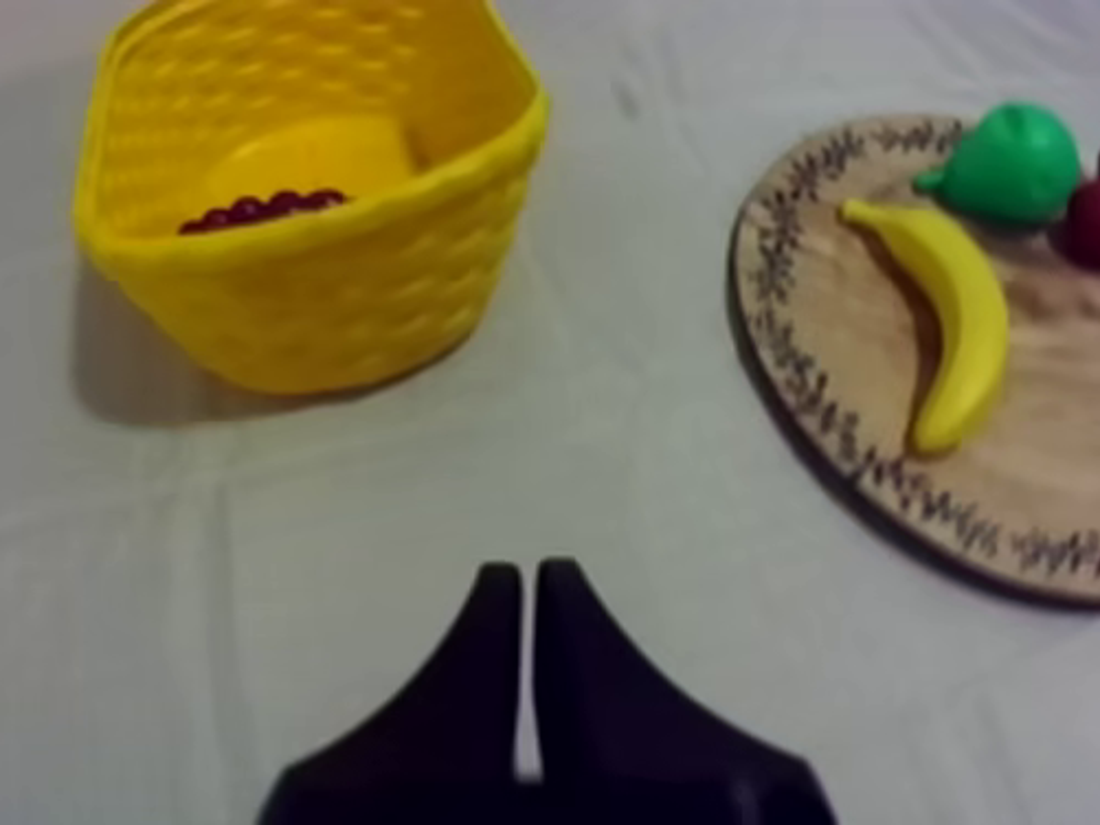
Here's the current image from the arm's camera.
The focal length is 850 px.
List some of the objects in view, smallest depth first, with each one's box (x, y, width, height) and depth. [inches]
- yellow toy banana: [841, 200, 167, 254], 14.2 in
- green toy pear: [916, 103, 166, 123], 15.1 in
- yellow basket: [75, 0, 472, 393], 18.2 in

